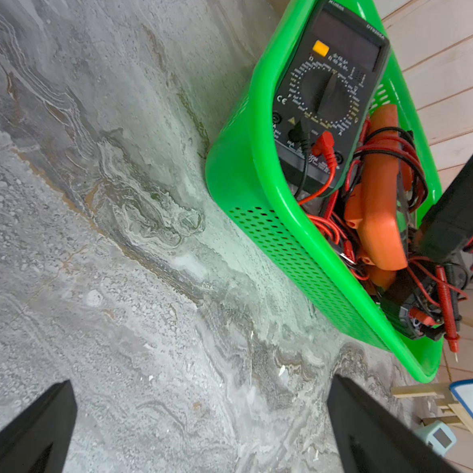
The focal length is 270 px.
**Determine the axial distance between the fingertips and the black multimeter.
(A) 12.0 cm
(B) 4.7 cm
(C) 19.3 cm
(D) 7.5 cm**
(C) 19.3 cm

**Determine the axial distance between the fingertips and the basket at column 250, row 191.
(A) 12.1 cm
(B) 17.5 cm**
(A) 12.1 cm

**Tell me the horizontal and vertical moves to align the end effector with the basket.
(A) 3.4 cm to the left, then 2.8 cm down
(B) 3.4 cm to the right, then 2.8 cm up
(C) 3.4 cm to the left, then 2.8 cm up
(D) 3.4 cm to the right, then 2.8 cm down**
(B) 3.4 cm to the right, then 2.8 cm up

**For alignment with the black multimeter, is a left correction of the hand required?
(A) No
(B) Yes**
(A) No

